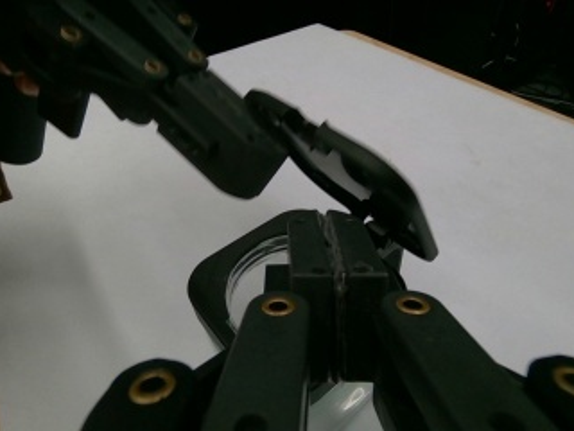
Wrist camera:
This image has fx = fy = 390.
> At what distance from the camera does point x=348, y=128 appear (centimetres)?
About 38.3 centimetres
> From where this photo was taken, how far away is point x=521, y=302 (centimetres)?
About 23.9 centimetres
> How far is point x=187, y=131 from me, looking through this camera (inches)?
About 4.7 inches
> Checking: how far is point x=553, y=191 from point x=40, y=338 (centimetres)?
About 38.0 centimetres
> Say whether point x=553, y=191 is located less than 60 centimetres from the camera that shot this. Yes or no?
Yes
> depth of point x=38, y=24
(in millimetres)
About 112 millimetres
